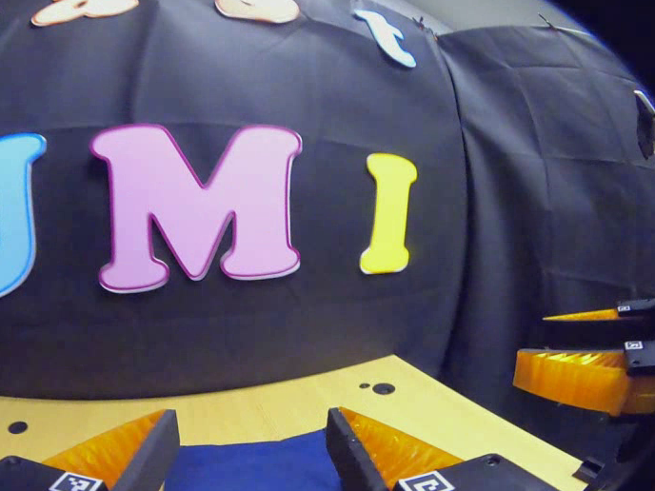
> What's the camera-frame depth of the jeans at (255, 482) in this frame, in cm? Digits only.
27.8
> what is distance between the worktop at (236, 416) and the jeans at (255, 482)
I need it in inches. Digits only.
7.2
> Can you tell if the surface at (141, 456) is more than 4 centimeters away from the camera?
yes
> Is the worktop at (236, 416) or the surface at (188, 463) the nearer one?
surface at (188, 463)
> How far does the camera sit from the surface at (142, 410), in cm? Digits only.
40.1
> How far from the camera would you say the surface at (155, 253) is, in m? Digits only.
0.413
